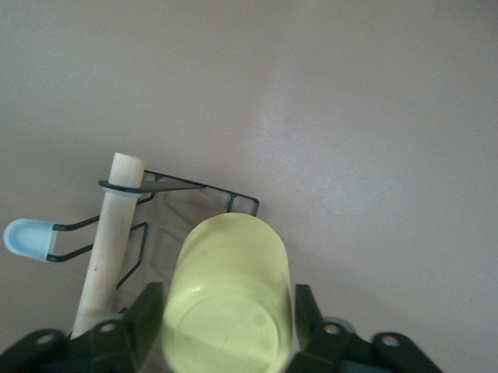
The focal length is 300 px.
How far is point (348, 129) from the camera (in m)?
0.303
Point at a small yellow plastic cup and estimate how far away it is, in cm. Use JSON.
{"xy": [230, 298], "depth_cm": 12.3}
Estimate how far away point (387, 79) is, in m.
0.302
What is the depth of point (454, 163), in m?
0.300
